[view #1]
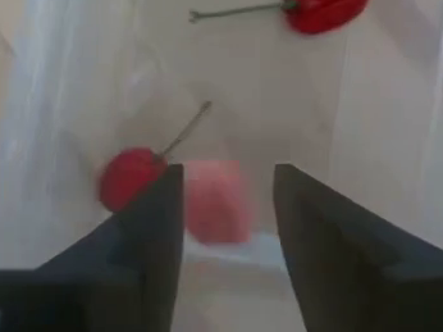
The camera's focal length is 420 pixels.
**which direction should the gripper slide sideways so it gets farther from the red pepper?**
left

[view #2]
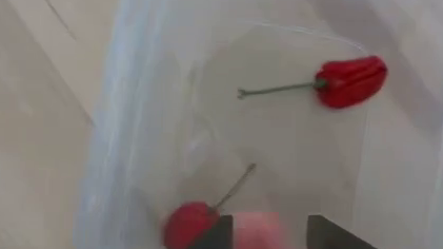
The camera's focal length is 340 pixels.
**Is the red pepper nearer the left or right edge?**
right

